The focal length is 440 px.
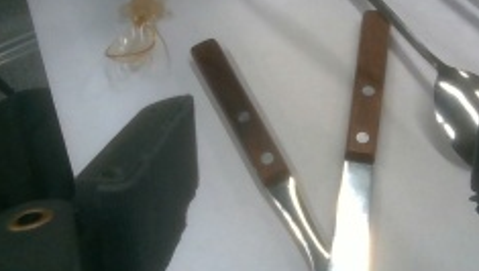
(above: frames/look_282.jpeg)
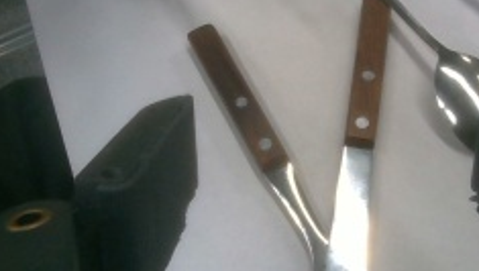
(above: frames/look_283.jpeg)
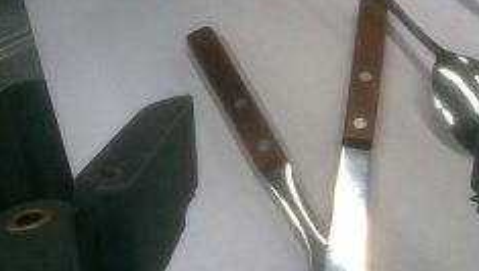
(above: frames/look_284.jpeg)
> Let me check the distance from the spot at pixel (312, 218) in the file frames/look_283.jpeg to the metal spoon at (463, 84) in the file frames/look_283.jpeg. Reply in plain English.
Close to 0.092 m.
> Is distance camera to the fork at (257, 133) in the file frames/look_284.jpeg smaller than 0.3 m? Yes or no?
yes
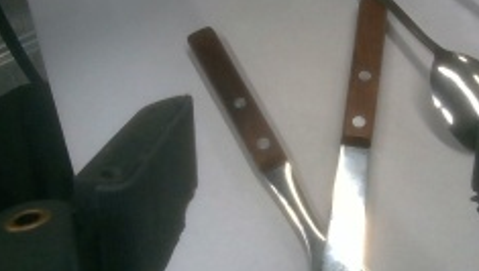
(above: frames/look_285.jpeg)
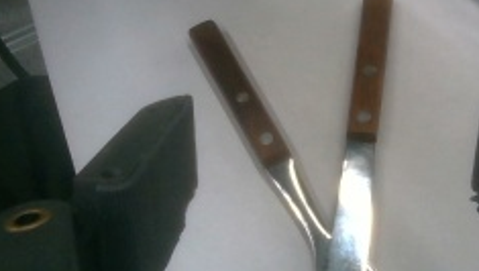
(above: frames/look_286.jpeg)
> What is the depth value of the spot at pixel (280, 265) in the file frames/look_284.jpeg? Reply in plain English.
0.177 m.
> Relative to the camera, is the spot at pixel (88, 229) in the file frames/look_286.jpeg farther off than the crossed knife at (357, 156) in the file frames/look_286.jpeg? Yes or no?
no
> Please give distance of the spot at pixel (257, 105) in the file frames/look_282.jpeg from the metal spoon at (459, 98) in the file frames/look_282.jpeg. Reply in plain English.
0.099 m
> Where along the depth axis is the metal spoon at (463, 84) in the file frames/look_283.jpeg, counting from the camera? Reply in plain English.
I'd estimate 0.190 m.
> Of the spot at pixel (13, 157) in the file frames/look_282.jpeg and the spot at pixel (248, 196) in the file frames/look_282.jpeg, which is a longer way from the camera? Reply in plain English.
the spot at pixel (13, 157) in the file frames/look_282.jpeg
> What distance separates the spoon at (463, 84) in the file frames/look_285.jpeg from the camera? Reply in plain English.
I'd say 0.190 m.
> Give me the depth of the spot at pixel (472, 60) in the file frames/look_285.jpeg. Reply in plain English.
0.196 m, roughly.
